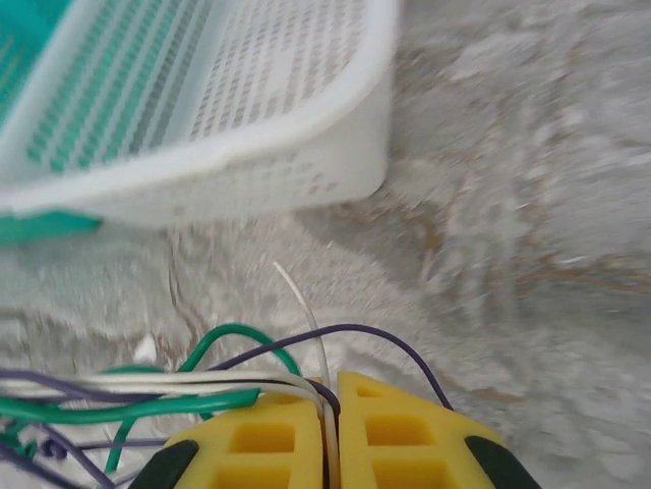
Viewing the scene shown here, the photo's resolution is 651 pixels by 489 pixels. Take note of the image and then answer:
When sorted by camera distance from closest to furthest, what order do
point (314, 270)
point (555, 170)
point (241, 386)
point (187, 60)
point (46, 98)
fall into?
point (241, 386) < point (555, 170) < point (314, 270) < point (46, 98) < point (187, 60)

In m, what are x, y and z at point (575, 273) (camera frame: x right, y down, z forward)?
(0.108, 0.012, 0.171)

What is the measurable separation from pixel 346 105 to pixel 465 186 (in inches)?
4.34

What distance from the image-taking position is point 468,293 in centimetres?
18.7

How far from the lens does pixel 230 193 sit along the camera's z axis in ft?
0.70

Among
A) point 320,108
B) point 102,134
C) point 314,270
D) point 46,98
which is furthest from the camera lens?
point 102,134

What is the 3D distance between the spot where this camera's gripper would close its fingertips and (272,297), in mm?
147

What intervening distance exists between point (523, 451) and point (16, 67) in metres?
0.64

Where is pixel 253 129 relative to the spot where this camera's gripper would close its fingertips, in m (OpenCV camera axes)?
(-0.027, -0.076, 0.046)

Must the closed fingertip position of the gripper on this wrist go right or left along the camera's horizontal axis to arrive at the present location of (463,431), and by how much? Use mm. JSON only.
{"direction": "right", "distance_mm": 21}

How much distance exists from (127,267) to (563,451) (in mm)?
300

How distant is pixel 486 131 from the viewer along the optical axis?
0.723 feet

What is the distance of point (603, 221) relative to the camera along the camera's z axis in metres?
0.17

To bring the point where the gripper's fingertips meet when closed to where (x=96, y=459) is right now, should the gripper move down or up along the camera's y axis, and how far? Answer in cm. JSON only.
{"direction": "down", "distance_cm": 9.6}

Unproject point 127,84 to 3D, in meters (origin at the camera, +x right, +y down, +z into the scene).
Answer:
(-0.161, -0.130, 0.319)

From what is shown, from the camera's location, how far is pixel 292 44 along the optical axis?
0.33 m

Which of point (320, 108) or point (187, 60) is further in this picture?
point (187, 60)

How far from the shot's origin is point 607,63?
20.6cm

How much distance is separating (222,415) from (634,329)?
0.16 metres

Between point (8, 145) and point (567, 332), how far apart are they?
12.91 inches

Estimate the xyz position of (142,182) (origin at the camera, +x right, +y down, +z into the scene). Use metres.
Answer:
(-0.076, -0.026, 0.163)

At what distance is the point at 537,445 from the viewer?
0.495ft

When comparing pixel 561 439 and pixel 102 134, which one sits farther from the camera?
pixel 102 134

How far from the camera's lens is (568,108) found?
205 millimetres

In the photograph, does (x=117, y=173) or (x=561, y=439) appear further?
(x=117, y=173)

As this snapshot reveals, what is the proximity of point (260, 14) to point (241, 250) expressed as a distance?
24.9cm

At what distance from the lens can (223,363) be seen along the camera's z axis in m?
0.21
